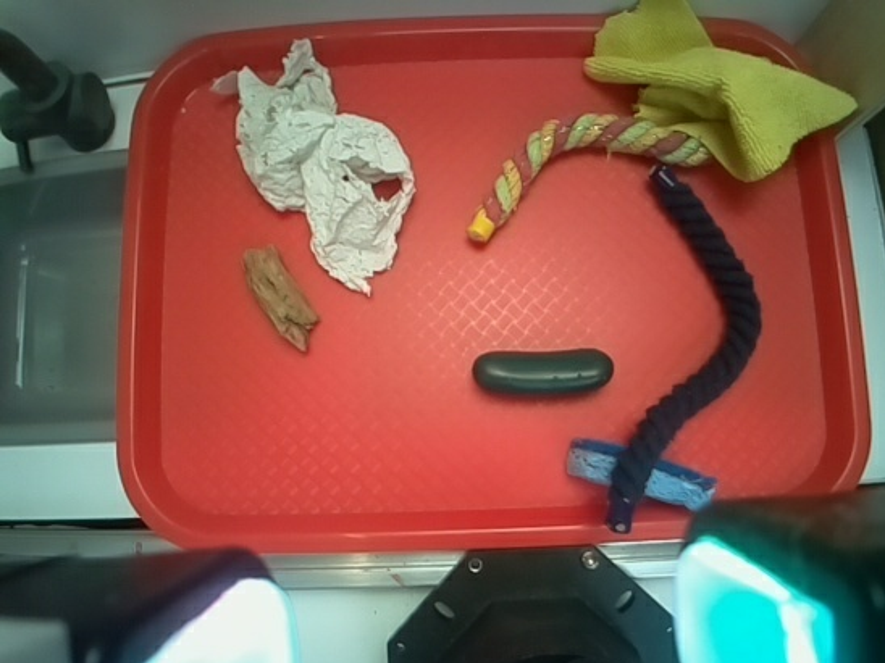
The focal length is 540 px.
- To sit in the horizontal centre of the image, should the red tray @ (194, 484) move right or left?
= right
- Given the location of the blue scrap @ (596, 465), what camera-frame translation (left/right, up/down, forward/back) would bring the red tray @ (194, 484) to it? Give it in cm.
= right: 22.0; up: 1.3; back: 1.1
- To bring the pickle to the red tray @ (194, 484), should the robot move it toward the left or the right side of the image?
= left
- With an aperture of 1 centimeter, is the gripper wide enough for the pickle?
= no
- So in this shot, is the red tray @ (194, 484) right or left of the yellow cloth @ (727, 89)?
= left
